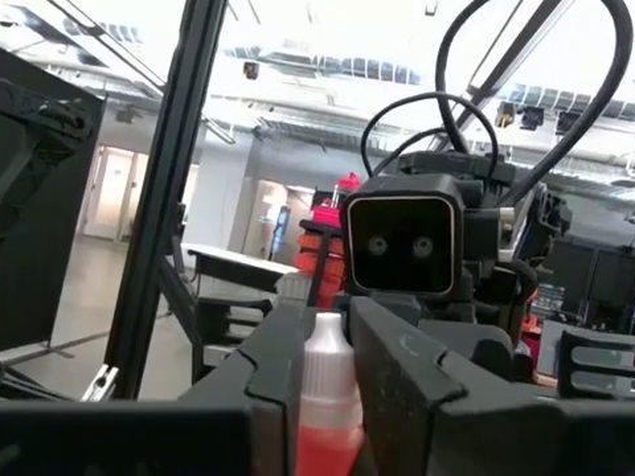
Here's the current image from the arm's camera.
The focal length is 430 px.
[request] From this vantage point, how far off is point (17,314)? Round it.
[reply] 2.6 m
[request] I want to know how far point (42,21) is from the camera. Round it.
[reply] 3.5 m
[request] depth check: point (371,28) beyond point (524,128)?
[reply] no
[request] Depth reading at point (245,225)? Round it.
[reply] 4.8 m
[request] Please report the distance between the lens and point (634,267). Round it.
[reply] 3.9 m
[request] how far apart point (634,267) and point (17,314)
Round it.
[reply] 4.9 m
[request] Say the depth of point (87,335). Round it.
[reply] 3.4 m
